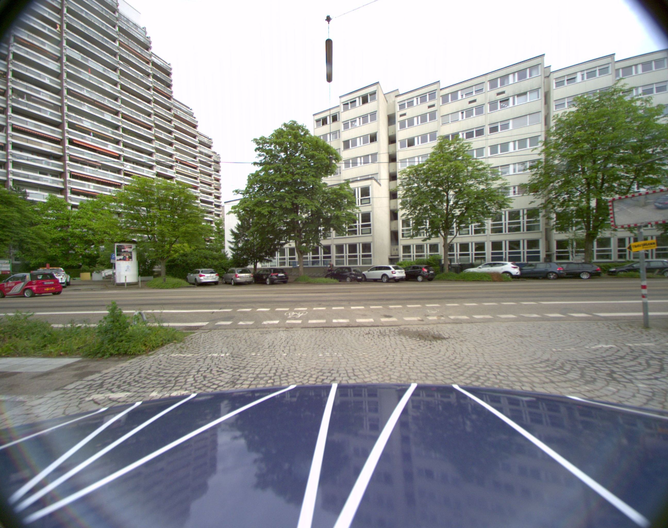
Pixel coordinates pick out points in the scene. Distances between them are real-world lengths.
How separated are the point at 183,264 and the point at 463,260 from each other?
3489cm

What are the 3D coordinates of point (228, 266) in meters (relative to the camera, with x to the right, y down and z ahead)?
(-12.05, 0.01, 26.52)

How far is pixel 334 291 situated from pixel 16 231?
3256 cm

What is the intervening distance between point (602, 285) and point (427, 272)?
10.7 meters

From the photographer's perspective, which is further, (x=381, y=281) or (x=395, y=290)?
(x=381, y=281)

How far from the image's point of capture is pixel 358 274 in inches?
797

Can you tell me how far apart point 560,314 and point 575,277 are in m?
18.3

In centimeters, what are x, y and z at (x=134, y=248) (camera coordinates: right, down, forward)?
(-1861, -164, 2172)

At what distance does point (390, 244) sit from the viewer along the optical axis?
115ft

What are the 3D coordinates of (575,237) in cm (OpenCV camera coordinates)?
(2750, -330, 2689)

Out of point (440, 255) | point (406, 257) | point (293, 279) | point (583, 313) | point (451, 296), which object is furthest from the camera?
point (406, 257)

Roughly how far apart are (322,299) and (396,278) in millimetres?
9556

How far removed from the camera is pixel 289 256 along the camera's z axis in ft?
112

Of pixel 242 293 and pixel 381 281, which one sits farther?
pixel 381 281

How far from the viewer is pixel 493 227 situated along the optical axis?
3025 cm

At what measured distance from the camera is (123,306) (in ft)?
35.1

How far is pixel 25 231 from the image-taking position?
23.7 metres

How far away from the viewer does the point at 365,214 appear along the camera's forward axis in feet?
94.6

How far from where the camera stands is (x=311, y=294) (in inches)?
535

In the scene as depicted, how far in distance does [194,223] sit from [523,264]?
34.3 metres

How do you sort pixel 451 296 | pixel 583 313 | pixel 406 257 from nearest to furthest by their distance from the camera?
pixel 583 313, pixel 451 296, pixel 406 257

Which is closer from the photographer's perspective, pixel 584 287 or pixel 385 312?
pixel 385 312

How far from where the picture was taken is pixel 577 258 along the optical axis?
87.2ft
